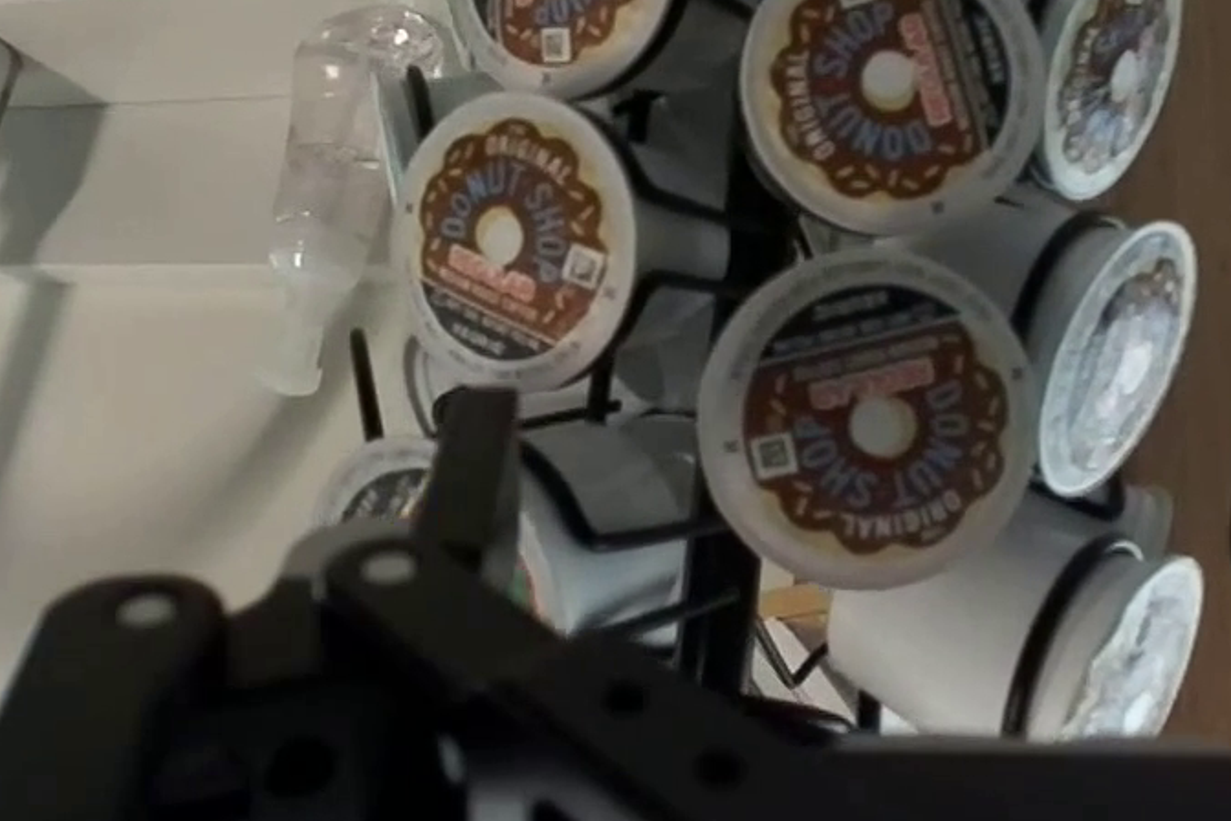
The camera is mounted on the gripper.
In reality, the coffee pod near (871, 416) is 0.05 metres wide.
